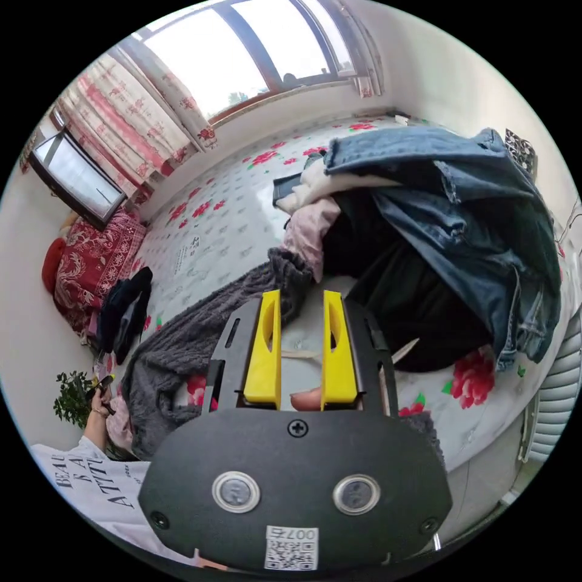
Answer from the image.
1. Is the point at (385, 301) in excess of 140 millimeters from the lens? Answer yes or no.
yes
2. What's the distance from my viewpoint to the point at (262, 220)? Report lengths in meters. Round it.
about 0.62 meters
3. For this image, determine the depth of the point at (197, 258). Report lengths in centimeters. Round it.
about 68 centimeters
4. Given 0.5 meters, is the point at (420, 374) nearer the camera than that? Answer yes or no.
yes
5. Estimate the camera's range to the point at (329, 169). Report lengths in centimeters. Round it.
about 31 centimeters
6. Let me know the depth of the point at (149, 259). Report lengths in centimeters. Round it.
about 94 centimeters
